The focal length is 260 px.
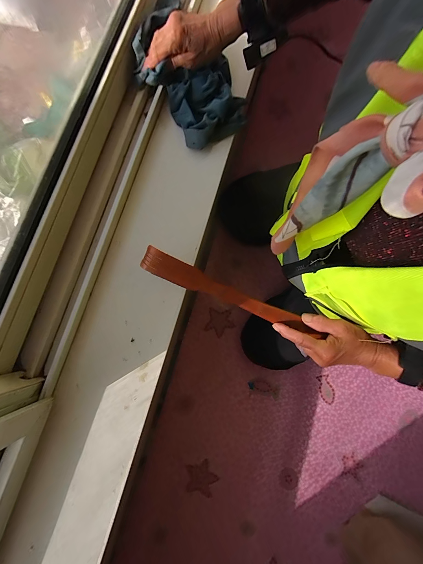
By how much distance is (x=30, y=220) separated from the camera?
1.158 feet

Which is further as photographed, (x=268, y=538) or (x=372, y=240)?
(x=268, y=538)

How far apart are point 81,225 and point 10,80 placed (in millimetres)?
2015

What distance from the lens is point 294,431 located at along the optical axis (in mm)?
654

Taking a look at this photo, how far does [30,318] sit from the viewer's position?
1.289 ft

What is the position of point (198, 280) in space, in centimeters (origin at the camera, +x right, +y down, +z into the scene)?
(-2.0, -0.3, 38.3)

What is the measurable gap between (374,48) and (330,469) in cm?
82.1

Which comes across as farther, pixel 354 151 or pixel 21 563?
pixel 21 563

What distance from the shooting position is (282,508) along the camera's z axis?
24.62 inches

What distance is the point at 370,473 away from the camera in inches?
26.18

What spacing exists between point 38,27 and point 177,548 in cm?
262.8

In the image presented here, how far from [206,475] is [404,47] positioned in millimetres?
793

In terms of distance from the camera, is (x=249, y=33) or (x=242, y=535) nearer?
(x=249, y=33)

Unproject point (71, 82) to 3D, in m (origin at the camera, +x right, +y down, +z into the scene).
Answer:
(-0.400, -0.570, 0.739)

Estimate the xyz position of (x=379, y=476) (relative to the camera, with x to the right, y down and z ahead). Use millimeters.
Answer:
(435, 502, 667)

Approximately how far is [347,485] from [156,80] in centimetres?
98.1

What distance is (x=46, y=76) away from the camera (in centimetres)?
172.0

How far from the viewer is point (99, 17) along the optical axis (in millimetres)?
1051

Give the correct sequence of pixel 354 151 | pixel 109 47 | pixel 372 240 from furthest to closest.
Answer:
pixel 109 47
pixel 372 240
pixel 354 151

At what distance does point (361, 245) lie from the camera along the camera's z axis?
0.978 ft

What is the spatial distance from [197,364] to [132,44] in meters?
0.65

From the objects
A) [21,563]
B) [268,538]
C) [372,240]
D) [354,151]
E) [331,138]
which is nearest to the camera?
[354,151]

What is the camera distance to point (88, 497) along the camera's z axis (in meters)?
0.37
